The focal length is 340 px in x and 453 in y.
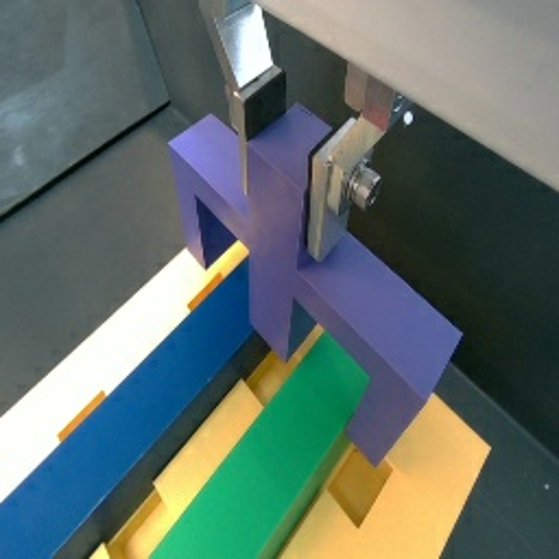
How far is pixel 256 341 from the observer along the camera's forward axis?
0.725 feet

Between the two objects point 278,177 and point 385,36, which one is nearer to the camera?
point 385,36

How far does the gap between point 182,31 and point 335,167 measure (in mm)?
365

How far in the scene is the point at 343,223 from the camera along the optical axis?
0.136 metres

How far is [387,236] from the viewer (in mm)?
290

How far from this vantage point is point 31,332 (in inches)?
12.31

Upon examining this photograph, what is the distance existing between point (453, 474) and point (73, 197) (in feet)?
1.381

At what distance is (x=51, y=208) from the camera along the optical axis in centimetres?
38.7

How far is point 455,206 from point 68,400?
0.283 meters

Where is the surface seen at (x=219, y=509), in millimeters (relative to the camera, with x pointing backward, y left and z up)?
(-162, 26, -83)

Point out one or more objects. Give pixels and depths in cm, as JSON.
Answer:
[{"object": "blue bar", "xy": [132, 426], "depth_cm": 18.6}]

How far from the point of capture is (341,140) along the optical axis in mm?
110

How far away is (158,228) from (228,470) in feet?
0.808

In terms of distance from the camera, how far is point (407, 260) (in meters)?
0.282

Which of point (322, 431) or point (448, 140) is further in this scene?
point (448, 140)

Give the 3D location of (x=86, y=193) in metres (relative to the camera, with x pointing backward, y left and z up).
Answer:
(-0.396, 0.219, 0.075)

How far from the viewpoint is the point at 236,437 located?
0.676 feet

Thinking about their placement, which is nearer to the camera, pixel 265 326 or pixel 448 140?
pixel 265 326
